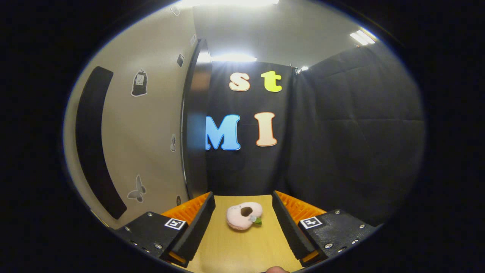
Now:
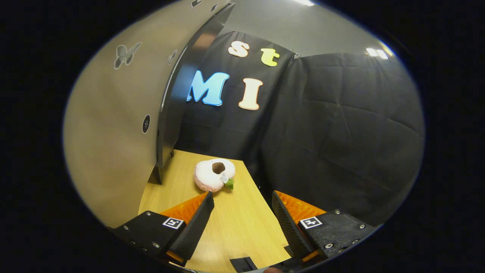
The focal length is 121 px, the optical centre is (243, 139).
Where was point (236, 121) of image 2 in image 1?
[257, 160]
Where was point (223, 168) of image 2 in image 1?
[251, 211]
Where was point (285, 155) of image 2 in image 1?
[312, 182]
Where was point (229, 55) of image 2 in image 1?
[232, 92]
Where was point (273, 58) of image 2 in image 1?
[276, 82]
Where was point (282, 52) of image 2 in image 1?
[282, 72]
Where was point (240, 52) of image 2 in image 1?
[242, 85]
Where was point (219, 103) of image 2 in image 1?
[238, 147]
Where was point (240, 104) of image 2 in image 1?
[258, 142]
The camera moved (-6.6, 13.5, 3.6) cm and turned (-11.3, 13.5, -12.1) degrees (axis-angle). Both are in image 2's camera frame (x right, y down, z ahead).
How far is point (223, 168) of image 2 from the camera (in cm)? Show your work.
Match in image 1: (251, 211)
Lens distortion: too large to triangulate
Depth by eye ≈ 48.8 cm
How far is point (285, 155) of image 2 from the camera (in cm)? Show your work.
Match in image 1: (312, 182)
Lens distortion: too large to triangulate
Depth by eye ≈ 83.2 cm
